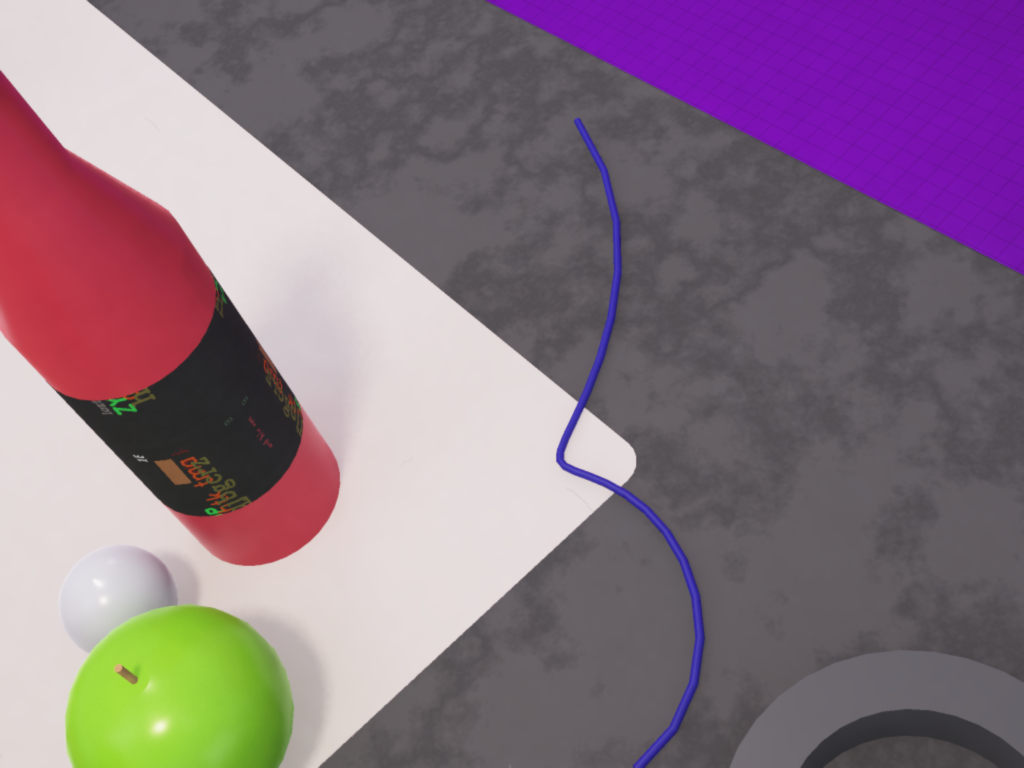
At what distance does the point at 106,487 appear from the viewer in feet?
1.667

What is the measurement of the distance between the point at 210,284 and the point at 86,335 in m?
0.046

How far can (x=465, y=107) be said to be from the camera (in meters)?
0.582

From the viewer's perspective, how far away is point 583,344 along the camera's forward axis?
495 mm

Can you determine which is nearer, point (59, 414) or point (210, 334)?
point (210, 334)

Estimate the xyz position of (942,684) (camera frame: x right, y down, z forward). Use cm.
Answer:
(12.4, 8.7, 37.0)

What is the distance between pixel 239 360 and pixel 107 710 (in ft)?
0.369

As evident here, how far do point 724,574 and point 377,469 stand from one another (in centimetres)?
13.7

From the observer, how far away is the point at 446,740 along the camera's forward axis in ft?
1.376

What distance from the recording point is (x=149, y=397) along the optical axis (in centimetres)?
38.2

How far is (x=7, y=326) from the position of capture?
36.3cm

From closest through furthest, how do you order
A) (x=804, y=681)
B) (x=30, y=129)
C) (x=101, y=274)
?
(x=30, y=129)
(x=101, y=274)
(x=804, y=681)

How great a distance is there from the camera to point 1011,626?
398mm

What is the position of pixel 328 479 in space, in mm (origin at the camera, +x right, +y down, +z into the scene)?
(-68, 35, 472)

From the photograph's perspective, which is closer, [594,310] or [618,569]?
[618,569]

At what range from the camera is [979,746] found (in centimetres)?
37.4

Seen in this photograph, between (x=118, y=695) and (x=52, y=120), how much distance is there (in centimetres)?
36.5
